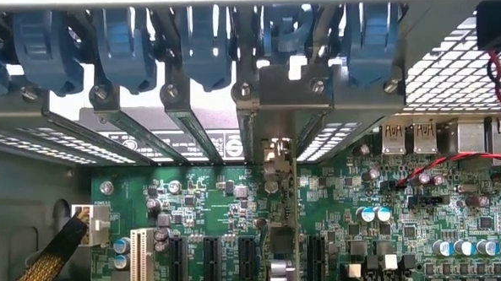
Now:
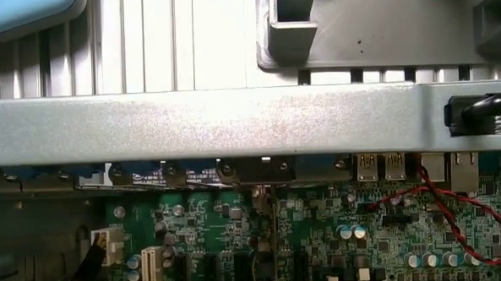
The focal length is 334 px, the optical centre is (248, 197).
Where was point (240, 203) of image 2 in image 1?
[246, 180]
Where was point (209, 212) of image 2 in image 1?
[210, 189]
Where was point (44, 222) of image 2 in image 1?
[13, 185]
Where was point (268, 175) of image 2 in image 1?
[299, 96]
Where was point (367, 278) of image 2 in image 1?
[395, 267]
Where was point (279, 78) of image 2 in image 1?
hidden
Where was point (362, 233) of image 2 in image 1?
[386, 215]
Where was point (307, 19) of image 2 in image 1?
out of view
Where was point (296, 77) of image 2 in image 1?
hidden
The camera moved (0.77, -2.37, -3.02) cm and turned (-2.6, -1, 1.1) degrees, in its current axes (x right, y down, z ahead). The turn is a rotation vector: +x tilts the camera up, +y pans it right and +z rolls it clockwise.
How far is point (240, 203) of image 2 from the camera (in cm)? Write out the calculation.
Match in image 1: (246, 180)
Lens distortion: small
Without the rotation = (246, 180) rotated by (2.6, 1, -1.1) degrees = (251, 165)
Shift in y = 165 - 203 = -38 px
Pixels from centre = 165 - 197 = -32 px
Depth = (focal length × move down - pixels from centre × move ahead) / shift = (334 × (-2.37) - (-32) × (-3.02)) / (-38) = (-791.58 - 96.64) / (-38) = -888.22 / (-38) = 23.4 cm
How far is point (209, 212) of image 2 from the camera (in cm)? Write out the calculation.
Match in image 1: (210, 189)
Lens distortion: small
Without the rotation = (210, 189) rotated by (2.6, 1, -1.1) degrees = (216, 175)
Shift in y = 175 - 212 = -37 px
Pixels from centre = 175 - 197 = -22 px
Depth = (focal length × move down - pixels from centre × move ahead) / shift = (334 × (-2.37) - (-22) × (-3.02)) / (-37) = (-791.58 - 66.44) / (-37) = -858.02 / (-37) = 23.2 cm
